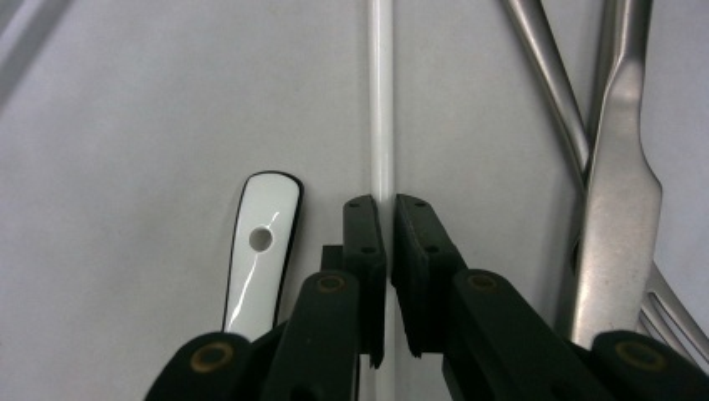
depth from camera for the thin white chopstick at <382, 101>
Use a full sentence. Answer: From where the picture was taken, the thin white chopstick at <382, 101> is about 10.9 centimetres away.
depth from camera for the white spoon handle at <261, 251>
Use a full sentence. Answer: From where the picture was taken, the white spoon handle at <261, 251> is about 10.0 centimetres away.
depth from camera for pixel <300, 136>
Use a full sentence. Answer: From where the picture was taken, pixel <300, 136> is about 11.0 centimetres away.
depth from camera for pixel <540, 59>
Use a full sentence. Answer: From where the picture was taken, pixel <540, 59> is about 10.6 centimetres away.
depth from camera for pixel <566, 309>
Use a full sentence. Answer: From where the picture was taken, pixel <566, 309> is about 11.1 centimetres away.
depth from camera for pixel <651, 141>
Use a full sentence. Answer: From where the picture was taken, pixel <651, 141> is about 11.0 centimetres away.
